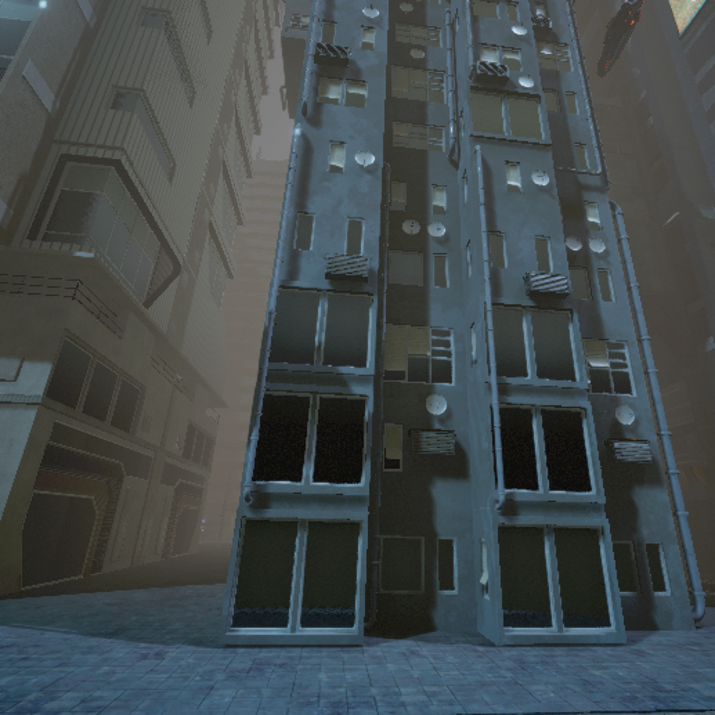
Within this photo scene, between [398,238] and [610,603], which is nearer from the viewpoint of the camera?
[610,603]

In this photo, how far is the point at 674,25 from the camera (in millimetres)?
33161

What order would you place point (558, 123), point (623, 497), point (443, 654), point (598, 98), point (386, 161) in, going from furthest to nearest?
point (598, 98) > point (558, 123) > point (386, 161) > point (623, 497) > point (443, 654)

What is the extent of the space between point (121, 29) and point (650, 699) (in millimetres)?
32450

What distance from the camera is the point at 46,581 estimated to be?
18007 millimetres

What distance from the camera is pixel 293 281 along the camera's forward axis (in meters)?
12.6

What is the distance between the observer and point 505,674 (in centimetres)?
798

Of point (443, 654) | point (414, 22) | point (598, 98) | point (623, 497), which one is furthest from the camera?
point (598, 98)

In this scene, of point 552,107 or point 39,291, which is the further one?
point 39,291

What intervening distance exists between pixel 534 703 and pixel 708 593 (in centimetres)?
1798

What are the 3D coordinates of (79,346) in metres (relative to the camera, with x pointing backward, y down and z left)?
(-18.92, -0.50, 11.18)

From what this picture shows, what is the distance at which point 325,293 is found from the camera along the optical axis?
41.3 feet

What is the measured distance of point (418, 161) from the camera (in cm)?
1639

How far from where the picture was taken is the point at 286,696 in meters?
6.99

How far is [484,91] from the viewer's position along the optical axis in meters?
15.9

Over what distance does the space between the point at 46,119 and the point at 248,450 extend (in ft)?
62.4

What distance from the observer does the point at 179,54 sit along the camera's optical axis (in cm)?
2635

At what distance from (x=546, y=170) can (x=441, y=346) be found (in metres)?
7.28

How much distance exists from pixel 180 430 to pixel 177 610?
1887cm

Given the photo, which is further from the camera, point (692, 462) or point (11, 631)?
point (692, 462)

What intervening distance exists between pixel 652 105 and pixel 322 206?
3335 cm

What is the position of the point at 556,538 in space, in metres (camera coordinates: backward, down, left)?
(-10.77, 4.47, -4.97)

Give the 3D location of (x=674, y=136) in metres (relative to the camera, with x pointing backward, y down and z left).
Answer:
(-29.96, -16.16, -23.16)
